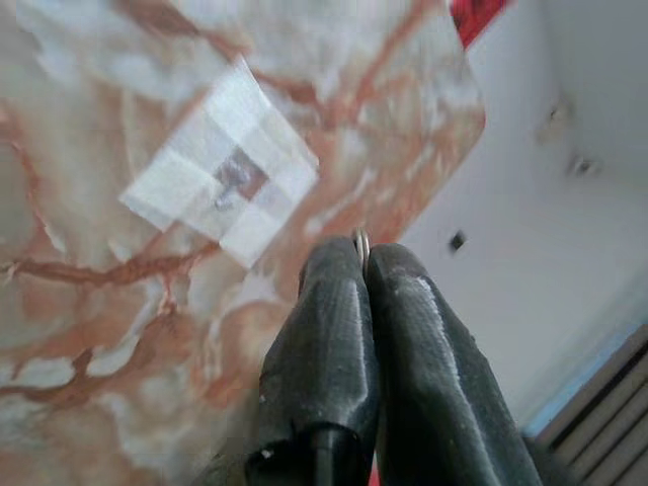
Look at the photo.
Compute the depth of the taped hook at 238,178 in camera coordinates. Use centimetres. 25.5 centimetres.
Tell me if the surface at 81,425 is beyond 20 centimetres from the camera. Yes.
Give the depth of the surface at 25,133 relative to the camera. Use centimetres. 18.3 centimetres.
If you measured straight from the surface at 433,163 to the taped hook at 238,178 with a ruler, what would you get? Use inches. 7.4 inches.
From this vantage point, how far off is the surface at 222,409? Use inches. 13.3 inches.
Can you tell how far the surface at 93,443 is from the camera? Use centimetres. 27.8 centimetres.
